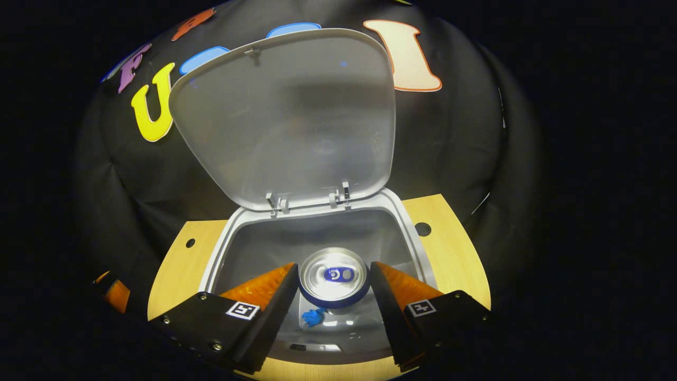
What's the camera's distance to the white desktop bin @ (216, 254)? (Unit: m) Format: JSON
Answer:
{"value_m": 0.144}
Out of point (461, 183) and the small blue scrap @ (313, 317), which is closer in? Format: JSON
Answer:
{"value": "small blue scrap @ (313, 317)"}
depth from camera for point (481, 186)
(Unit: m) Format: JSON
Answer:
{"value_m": 0.499}
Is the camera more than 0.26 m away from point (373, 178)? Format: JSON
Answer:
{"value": false}
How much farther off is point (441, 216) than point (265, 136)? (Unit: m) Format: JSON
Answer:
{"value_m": 0.359}
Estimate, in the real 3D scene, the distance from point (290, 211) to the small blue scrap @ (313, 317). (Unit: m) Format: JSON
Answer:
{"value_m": 0.242}
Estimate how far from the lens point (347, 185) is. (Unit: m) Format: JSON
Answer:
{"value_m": 0.185}
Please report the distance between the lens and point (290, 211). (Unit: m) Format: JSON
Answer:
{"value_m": 0.207}
